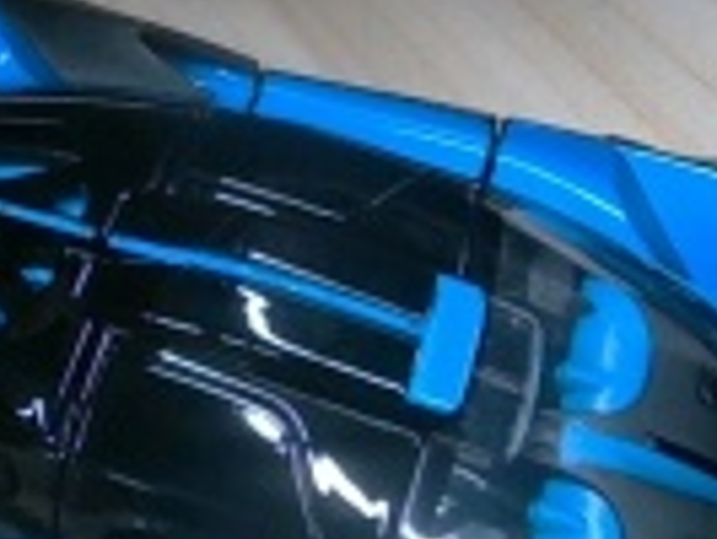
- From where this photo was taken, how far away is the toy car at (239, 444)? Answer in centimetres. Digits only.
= 9.1
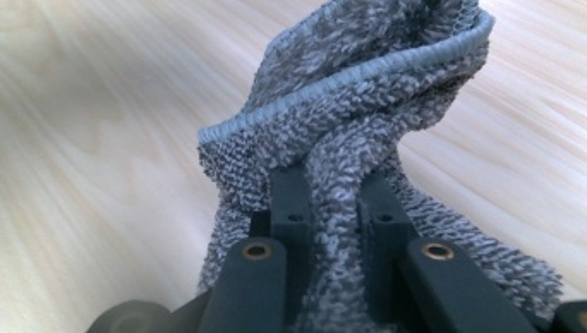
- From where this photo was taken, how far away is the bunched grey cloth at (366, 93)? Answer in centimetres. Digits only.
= 9.3
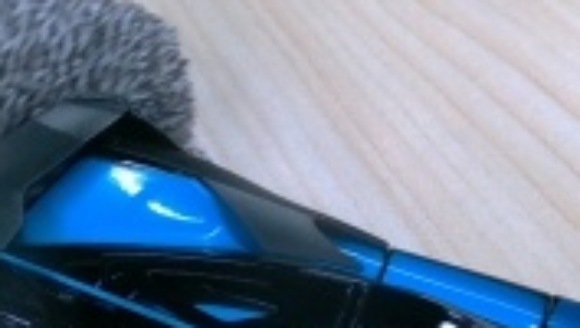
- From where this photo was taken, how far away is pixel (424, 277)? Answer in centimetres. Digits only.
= 9.9
